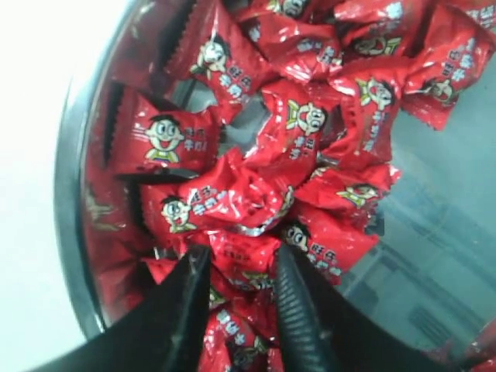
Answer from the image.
Pointing the fingers straight at the red candy at pixel (459,49) calls for a shift of 2.7 inches right and 2.6 inches up.
The fingertips would draw even with the red candy at pixel (459,49) after a forward move of 1.1 inches.
